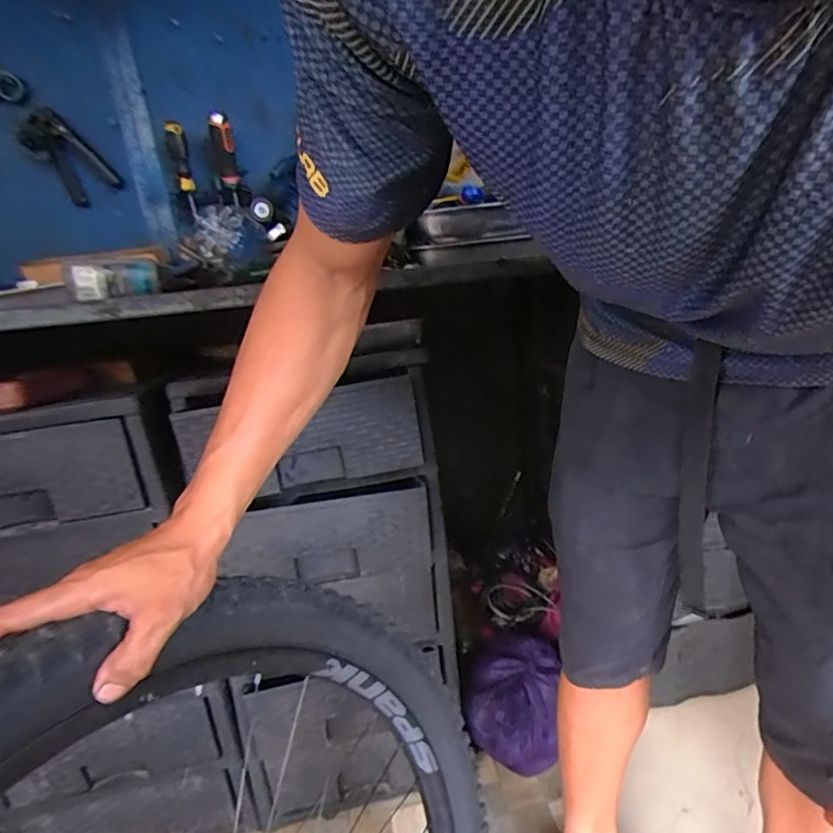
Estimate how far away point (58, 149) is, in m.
0.94
